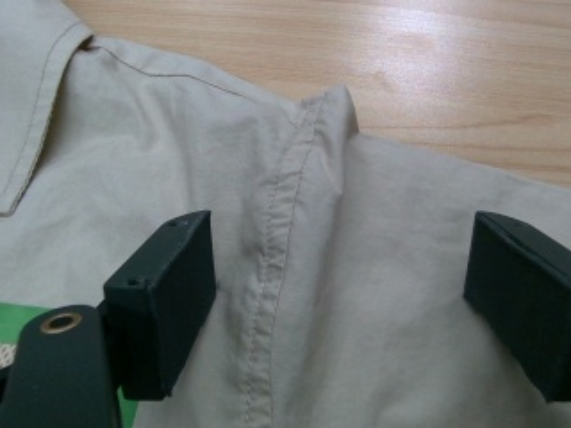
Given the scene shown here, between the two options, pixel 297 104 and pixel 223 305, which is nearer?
pixel 223 305

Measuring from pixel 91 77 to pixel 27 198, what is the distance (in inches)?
1.85

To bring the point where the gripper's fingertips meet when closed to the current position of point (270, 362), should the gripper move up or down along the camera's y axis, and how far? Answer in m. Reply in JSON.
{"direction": "down", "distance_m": 0.024}

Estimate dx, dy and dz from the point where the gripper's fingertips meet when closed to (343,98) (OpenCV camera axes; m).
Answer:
(0.001, -0.041, 0.003)

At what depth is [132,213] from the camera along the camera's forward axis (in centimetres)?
10.1

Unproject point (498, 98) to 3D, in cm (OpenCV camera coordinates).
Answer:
(7.8, -4.2, 13.6)

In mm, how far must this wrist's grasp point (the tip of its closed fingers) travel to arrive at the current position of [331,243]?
19

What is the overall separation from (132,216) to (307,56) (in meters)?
0.095

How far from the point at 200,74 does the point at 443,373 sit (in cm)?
11.3

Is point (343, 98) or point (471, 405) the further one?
point (343, 98)

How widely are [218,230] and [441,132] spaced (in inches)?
3.27

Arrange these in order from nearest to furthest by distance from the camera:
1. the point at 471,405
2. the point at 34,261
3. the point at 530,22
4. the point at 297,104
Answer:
the point at 471,405 → the point at 34,261 → the point at 297,104 → the point at 530,22

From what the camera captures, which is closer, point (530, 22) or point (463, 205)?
point (463, 205)

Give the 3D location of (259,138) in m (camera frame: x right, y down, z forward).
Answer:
(-0.007, -0.021, 0.110)

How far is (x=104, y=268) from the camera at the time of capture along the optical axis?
94mm

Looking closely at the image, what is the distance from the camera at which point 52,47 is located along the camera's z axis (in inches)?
5.23

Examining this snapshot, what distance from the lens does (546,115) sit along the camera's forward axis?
0.132 metres

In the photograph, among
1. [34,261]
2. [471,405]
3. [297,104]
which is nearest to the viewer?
[471,405]

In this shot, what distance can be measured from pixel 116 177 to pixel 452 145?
10.4 cm

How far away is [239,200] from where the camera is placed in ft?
0.335

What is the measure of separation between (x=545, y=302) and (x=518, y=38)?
0.440ft

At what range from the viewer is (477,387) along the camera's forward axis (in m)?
0.076

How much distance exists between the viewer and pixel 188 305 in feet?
0.256

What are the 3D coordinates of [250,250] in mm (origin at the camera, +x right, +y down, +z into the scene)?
(-8, 9, 94)

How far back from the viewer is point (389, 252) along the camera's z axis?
9.3 cm

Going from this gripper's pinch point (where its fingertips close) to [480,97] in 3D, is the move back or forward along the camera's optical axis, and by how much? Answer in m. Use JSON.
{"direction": "forward", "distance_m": 0.026}

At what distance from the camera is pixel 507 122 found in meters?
0.131
